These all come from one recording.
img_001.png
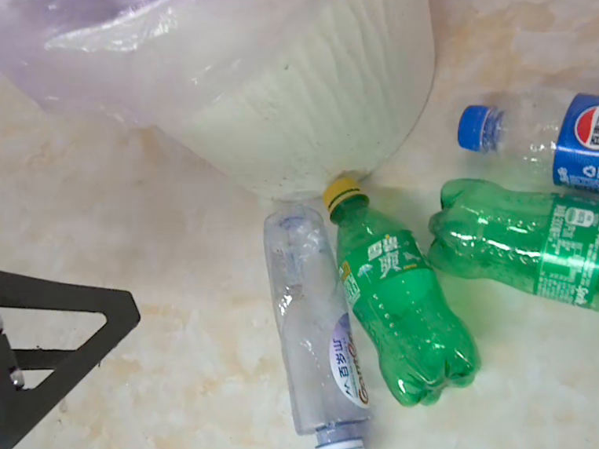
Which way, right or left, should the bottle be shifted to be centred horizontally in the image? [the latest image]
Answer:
Left
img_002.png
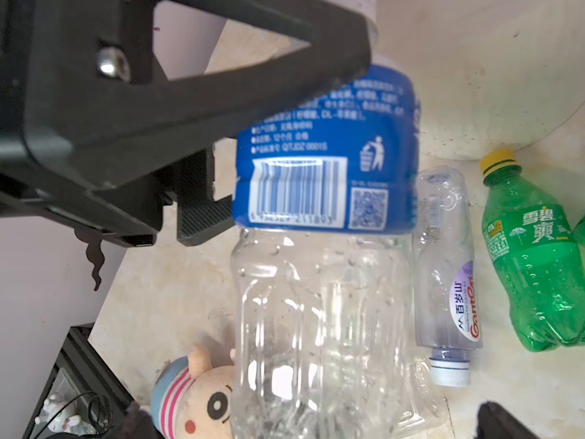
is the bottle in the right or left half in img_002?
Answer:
Right
